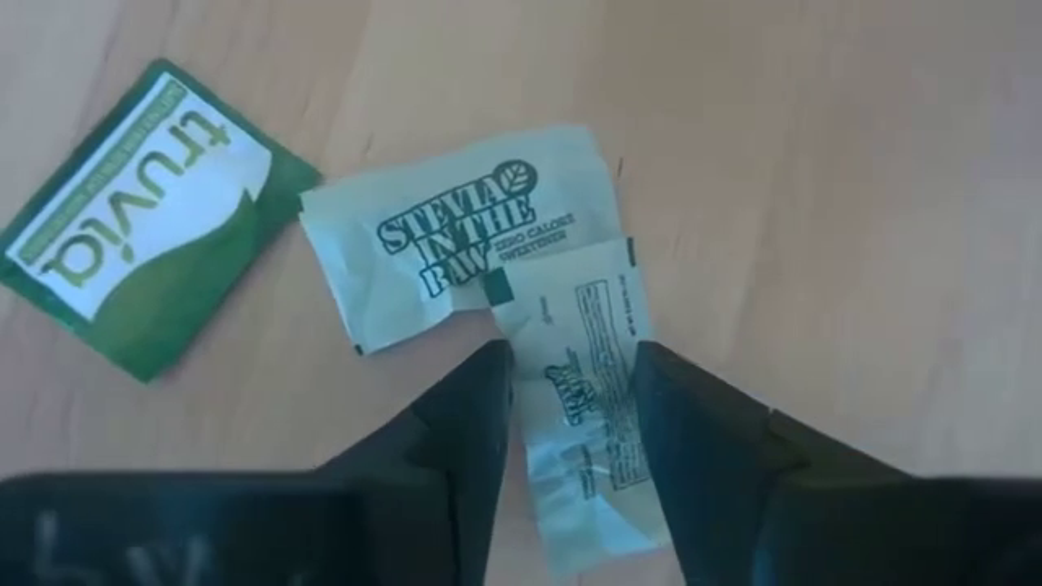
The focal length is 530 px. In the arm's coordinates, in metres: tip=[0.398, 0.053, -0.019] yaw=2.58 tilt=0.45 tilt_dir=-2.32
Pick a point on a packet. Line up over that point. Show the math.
Packet: at (582, 414)
Where the gripper would land: (573, 381)
Error right in the image ≈ 0.002 m
Error up in the image ≈ -0.007 m
Image right, in the arm's axes = (cos(yaw), sin(yaw)) = (cos(2.58), sin(2.58)) = (-0.846, 0.533)
Image up, in the arm's axes = (-sin(yaw), cos(yaw)) = (-0.533, -0.846)
Move = error right × image right + error up × image up = 0.002 × (-0.846, 0.533) + (-0.007) × (-0.533, -0.846) = (0.002, 0.007) m
Target = tip + move = (0.398, 0.053) + (0.002, 0.007) = (0.400, 0.060) m
Distance to move = √(0.002² + 0.007²) = 0.007 m
Lined up to begin with (within 0.02 m)? 0.007 < 0.02, so yes
